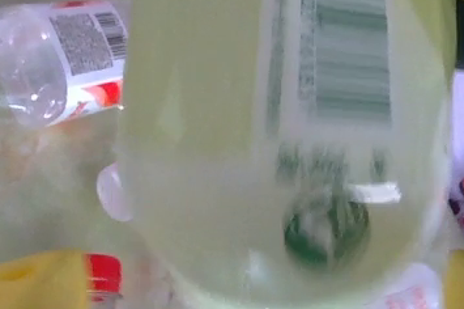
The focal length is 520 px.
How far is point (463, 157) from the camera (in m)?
0.694
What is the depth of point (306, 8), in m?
0.081
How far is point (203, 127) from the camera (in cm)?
8.0
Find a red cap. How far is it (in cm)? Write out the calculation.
Position in the image: (106, 269)
Endpoints: (104, 254), (104, 292)
Size in the image = 292 - 254 = 38 px
Physical size ≈ 1.7 cm
Distance = focal length * physical size / size in the image = 520 * 1.7 / 38 = 23.3 cm
